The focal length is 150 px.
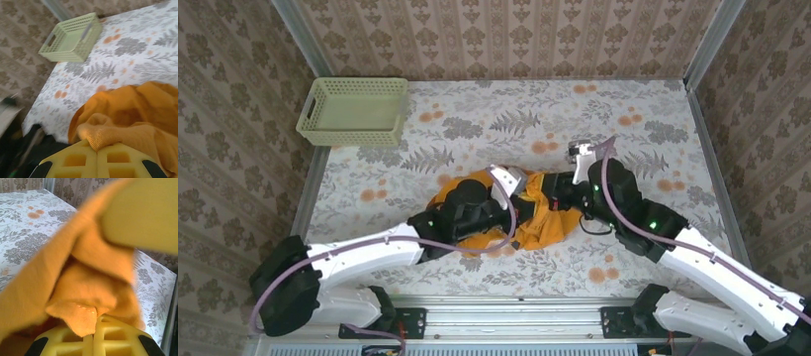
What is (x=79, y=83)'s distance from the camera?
563mm

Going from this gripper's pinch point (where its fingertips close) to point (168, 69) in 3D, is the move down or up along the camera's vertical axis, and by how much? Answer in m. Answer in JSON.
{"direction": "up", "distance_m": 0.088}

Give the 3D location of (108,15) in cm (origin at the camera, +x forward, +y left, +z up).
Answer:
(70.0, -9.7, 35.8)

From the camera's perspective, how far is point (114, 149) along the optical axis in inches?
2.87

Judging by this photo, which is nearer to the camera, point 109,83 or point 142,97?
point 142,97

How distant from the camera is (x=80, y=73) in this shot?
0.59 metres

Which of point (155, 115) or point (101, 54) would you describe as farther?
point (101, 54)

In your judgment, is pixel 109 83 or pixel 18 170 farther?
pixel 109 83

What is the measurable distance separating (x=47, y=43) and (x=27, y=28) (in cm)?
11.9

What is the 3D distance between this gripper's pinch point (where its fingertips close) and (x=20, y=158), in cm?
8.9

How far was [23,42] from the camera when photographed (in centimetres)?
70.8

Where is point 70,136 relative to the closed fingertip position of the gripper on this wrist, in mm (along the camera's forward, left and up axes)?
(329, 58, -103)

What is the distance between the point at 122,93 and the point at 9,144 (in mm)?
304

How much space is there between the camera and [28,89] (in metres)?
0.75

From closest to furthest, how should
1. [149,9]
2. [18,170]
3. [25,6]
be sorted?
[18,170] → [149,9] → [25,6]

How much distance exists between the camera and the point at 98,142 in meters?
0.07

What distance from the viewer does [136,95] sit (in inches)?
13.23

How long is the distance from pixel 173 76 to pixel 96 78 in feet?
0.82

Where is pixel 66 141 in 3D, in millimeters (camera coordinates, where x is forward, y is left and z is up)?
(456, 69, -164)

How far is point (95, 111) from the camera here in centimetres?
40.6

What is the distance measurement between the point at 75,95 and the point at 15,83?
13.61 inches

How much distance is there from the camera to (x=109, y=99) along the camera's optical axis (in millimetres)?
402

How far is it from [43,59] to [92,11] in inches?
13.99

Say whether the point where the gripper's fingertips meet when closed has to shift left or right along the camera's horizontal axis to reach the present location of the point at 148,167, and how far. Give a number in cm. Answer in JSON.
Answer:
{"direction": "right", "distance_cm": 1.9}

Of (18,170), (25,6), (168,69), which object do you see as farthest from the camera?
(25,6)

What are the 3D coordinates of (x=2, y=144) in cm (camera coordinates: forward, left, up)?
(10.0, 5.9, -3.8)

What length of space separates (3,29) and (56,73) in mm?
294
